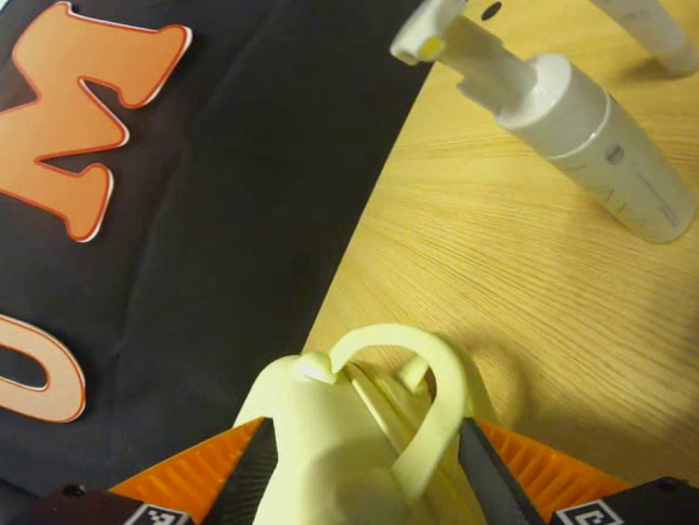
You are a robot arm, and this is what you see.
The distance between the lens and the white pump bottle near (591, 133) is 137mm.
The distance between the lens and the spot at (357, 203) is 660mm.
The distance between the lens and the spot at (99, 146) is 449mm.
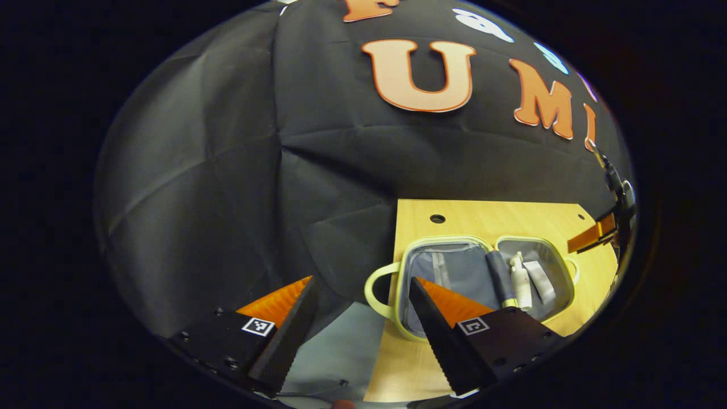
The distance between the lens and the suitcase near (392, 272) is 381mm.
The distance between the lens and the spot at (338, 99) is 479mm.
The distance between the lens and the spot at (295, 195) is 649mm.
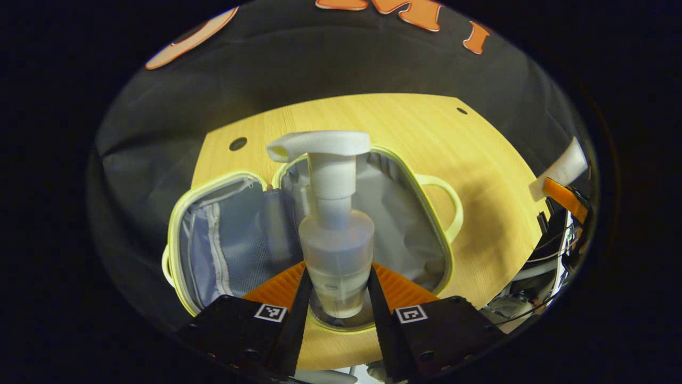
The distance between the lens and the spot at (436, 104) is 520mm.
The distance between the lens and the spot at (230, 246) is 234mm.
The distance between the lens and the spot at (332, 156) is 77mm.
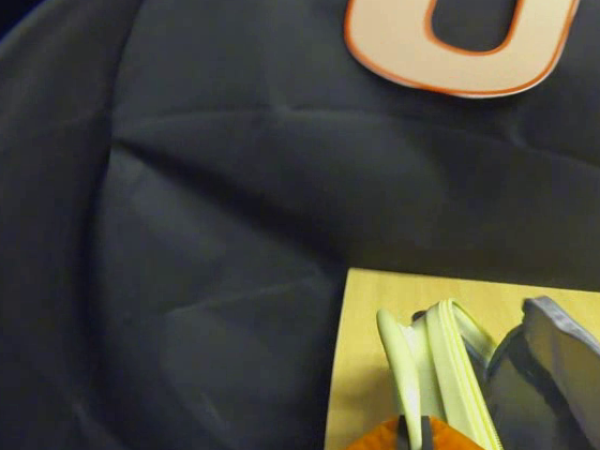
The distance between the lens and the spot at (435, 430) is 101mm.
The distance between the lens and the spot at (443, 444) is 90mm.
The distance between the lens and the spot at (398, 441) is 96mm.
